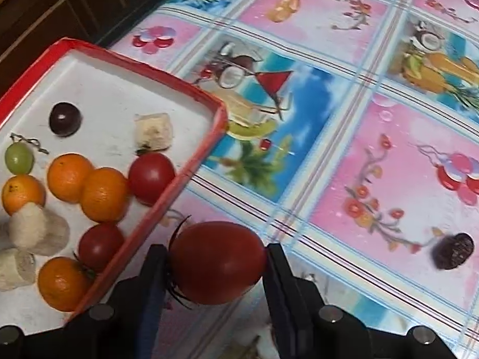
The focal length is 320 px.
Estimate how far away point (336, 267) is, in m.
0.168
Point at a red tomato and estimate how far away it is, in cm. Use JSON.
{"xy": [219, 269], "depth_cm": 10.1}
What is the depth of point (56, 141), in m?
0.246
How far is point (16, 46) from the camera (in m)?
0.750
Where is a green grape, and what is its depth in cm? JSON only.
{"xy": [18, 156], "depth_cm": 22.2}
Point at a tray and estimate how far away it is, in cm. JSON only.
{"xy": [156, 211], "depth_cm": 18.2}
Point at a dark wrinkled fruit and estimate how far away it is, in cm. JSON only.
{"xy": [452, 249], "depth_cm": 14.3}
